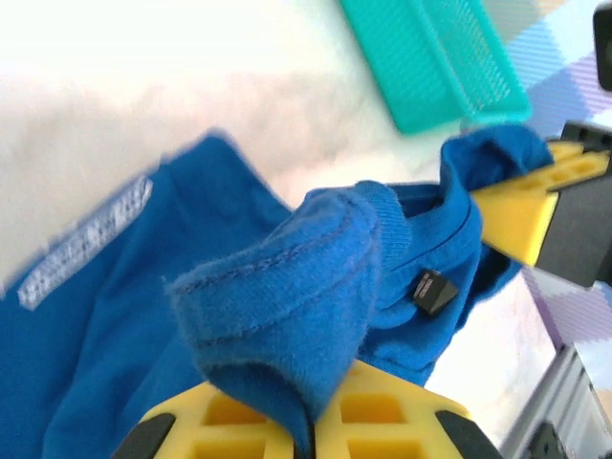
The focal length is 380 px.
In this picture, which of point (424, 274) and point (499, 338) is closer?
point (424, 274)

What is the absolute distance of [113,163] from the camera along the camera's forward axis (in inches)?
10.32

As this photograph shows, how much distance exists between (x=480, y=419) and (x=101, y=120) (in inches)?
18.89

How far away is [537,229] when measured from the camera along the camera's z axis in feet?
0.51

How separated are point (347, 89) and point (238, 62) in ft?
0.53

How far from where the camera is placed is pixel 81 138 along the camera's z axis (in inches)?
10.02

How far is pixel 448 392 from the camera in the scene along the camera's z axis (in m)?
0.40

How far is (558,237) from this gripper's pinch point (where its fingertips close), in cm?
13.2

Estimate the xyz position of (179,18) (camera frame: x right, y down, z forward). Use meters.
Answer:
(-0.112, -0.196, 0.343)

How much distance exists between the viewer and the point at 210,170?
0.27 metres

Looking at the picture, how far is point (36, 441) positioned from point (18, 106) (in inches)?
7.75

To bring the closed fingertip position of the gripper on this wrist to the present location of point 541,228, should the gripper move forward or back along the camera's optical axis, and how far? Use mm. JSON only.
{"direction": "forward", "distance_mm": 64}

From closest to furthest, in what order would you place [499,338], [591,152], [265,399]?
[265,399], [591,152], [499,338]

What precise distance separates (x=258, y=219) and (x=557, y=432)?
54.0cm

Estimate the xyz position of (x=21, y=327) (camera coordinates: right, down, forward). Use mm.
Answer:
(-144, 50, 192)

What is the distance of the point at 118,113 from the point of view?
0.28 metres

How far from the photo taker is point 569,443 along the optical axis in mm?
528

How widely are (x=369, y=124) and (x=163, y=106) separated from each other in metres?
0.27

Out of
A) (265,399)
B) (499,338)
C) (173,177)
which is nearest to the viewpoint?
(265,399)

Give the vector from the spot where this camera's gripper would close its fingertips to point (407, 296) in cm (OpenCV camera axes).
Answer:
(3.7, -1.2, 4.0)

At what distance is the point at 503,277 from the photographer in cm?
18.8

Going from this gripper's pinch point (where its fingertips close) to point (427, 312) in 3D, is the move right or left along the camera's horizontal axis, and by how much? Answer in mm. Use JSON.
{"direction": "right", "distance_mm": 44}

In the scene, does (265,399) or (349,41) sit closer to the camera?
(265,399)

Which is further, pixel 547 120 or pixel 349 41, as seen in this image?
pixel 547 120

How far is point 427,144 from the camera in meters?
0.56

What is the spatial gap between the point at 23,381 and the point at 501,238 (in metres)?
0.24

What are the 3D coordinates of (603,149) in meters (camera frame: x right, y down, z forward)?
(0.148, -0.039, 0.181)
